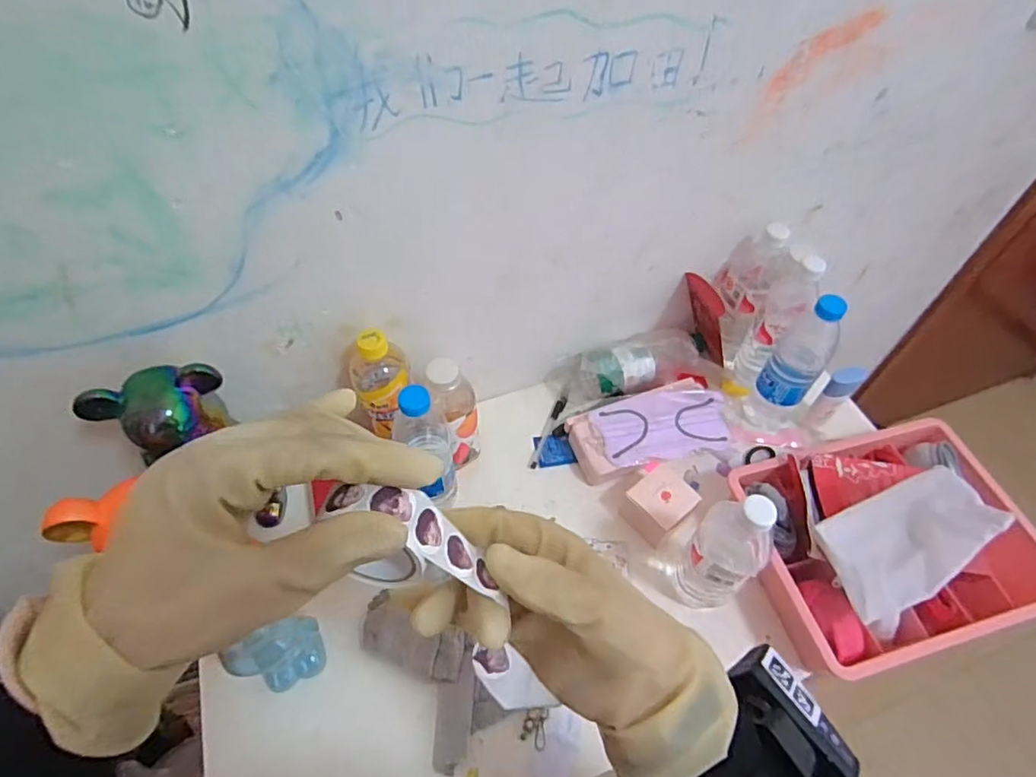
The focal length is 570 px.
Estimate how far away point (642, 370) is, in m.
0.774
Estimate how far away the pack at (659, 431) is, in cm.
75.9
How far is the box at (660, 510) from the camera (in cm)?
69.8
